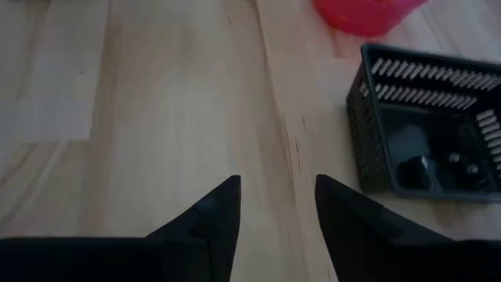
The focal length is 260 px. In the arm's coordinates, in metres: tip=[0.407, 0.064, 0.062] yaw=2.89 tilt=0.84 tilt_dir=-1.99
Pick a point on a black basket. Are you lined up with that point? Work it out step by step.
Black basket: at (423, 100)
Spot straight below the gripper: (250, 215)
Gap right in the image: about 0.155 m
Gap up in the image: about 0.102 m
Image right, in the arm's axes = (cos(yaw), sin(yaw)) = (cos(2.89), sin(2.89)) = (-0.969, 0.249)
Image up, in the arm's axes = (-sin(yaw), cos(yaw)) = (-0.249, -0.969)
Move = gap right * image right + gap up * image up = 0.155 * (-0.969, 0.249) + 0.102 * (-0.249, -0.969) = (-0.176, -0.060) m
Target = tip + move = (0.407, 0.064) + (-0.176, -0.060) = (0.231, 0.004) m
Length of the move = sqrt((-0.176)^2 + (-0.060)^2) = 0.186 m
Lined up (within 0.02 m)? 0.186 >= 0.02, so no
